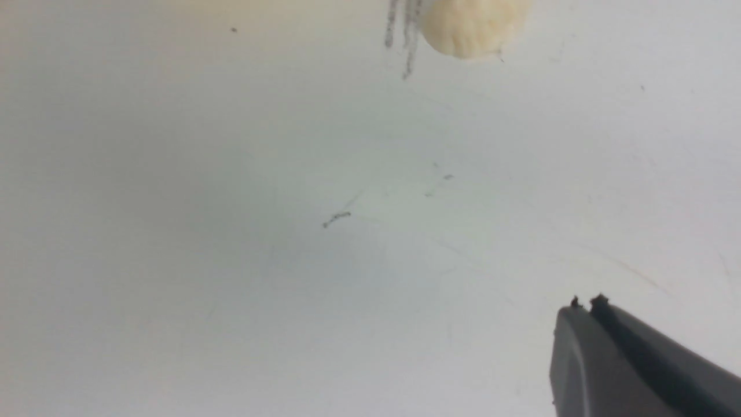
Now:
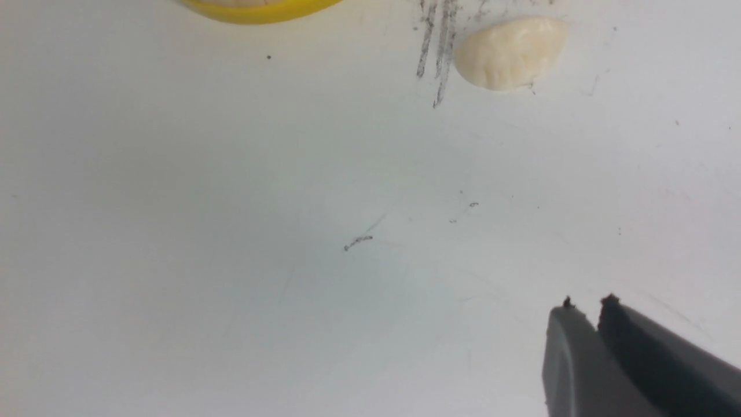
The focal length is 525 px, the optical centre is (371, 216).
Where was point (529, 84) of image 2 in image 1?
[497, 51]
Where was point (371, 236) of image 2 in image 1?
[349, 213]
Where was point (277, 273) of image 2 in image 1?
[255, 254]
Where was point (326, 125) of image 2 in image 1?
[296, 101]
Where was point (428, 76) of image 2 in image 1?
[397, 46]
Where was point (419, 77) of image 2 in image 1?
[387, 47]
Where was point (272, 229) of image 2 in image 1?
[248, 210]
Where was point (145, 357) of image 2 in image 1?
[129, 344]
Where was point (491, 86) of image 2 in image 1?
[459, 54]
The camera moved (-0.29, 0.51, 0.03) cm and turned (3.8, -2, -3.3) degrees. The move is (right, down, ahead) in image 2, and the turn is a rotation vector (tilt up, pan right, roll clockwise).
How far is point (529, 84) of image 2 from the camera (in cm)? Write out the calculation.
Same point in image 1: (497, 51)
Lens distortion: small
With the camera's turn undone = (497, 51) rotated by (-3.8, 2, 3.3) degrees = (522, 95)
Disparity in y = 95 − 84 = 11 px
Pixels from centre = 95 − 216 = -121 px
Depth = (focal length × move down − pixels from centre × move ahead) ÷ disparity = (525 × 0.51 − (-121) × 0.03) ÷ 11 = (267.75 − (-3.63)) ÷ 11 = 271.38 ÷ 11 = 24.7 cm
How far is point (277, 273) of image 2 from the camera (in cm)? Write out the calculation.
Same point in image 1: (255, 254)
Lens distortion: small
With the camera's turn undone = (255, 254) rotated by (-3.8, 2, 3.3) degrees = (270, 283)
Disparity in y = 283 − 273 = 10 px
Pixels from centre = 283 − 216 = 67 px
Depth = (focal length × move down − pixels from centre × move ahead) ÷ disparity = (525 × 0.51 − 67 × 0.03) ÷ 10 = (267.75 − 2.01) ÷ 10 = 265.74 ÷ 10 = 26.6 cm
